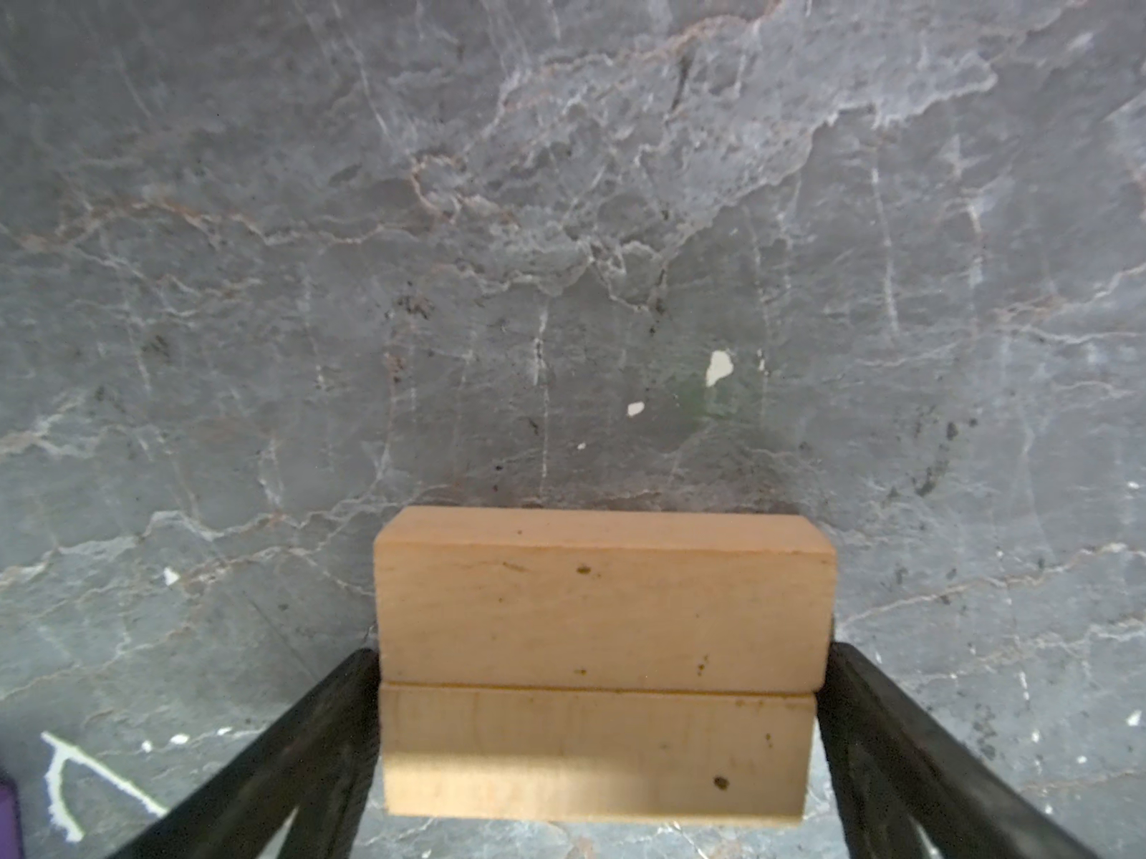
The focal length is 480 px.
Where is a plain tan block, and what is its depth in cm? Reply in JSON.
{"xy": [484, 753], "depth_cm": 8.2}
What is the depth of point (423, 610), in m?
0.078
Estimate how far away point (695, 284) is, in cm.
8.5
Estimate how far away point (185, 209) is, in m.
0.083
